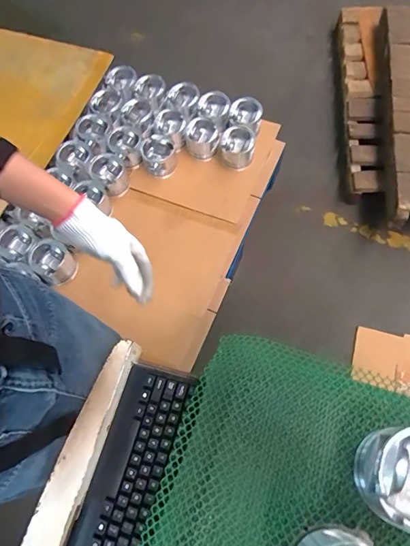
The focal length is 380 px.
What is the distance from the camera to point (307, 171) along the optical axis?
171.3 cm

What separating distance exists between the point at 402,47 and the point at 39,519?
1.930 metres

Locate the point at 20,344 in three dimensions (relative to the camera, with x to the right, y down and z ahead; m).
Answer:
(-0.209, 0.081, 0.436)

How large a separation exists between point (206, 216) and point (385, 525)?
3.055ft

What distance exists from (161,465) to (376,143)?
4.628 ft

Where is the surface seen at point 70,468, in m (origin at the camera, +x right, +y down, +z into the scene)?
(-0.212, 0.307, 0.606)

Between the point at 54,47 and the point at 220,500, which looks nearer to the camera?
the point at 220,500

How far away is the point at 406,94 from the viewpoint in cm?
145.8

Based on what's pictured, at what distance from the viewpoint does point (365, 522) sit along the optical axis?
47.7cm

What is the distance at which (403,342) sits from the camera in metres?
1.323

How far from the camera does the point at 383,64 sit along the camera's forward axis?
158.6cm

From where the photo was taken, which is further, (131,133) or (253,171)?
(253,171)

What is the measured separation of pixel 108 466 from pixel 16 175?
44.9 cm

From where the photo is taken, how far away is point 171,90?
134.9 centimetres

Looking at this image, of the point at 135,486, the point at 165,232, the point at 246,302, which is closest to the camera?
the point at 135,486

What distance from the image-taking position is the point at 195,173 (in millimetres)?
1397

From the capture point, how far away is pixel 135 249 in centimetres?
50.8

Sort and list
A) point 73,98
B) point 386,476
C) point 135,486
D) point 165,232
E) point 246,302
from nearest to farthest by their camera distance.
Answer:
1. point 386,476
2. point 135,486
3. point 165,232
4. point 73,98
5. point 246,302

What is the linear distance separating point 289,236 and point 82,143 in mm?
951

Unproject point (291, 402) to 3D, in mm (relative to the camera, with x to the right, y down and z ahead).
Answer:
(121, 180, 535)

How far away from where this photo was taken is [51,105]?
55.74 inches

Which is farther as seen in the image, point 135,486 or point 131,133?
point 131,133

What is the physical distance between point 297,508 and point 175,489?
6.20 inches
